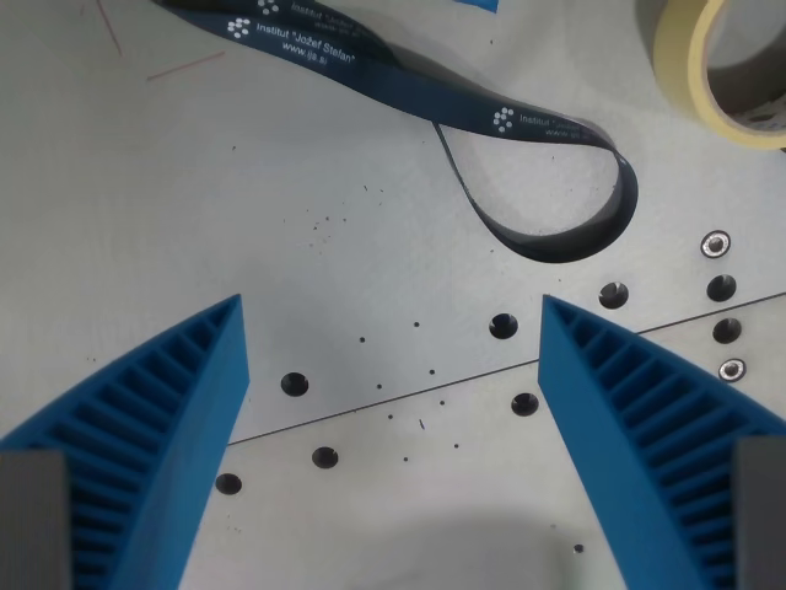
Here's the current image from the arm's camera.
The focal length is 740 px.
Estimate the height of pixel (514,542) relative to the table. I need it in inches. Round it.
About 0 inches.
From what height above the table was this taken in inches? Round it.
About 17 inches.
